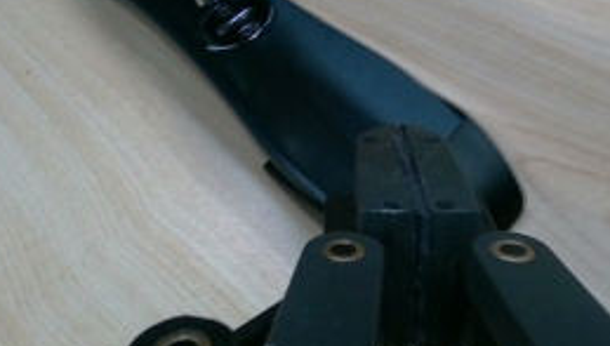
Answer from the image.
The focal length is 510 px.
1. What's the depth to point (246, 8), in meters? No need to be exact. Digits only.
0.17
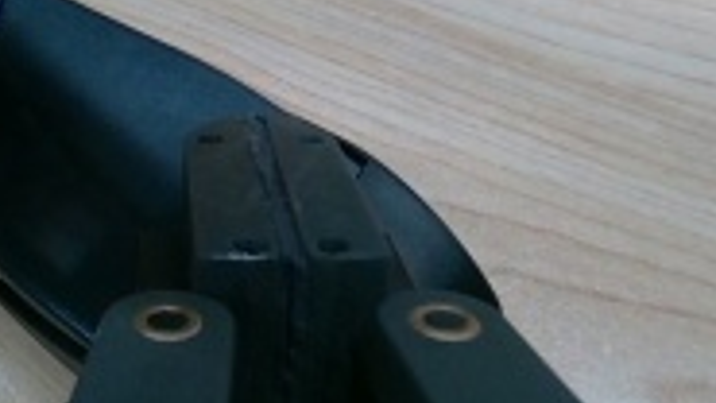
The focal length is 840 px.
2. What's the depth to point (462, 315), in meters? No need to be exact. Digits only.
0.07
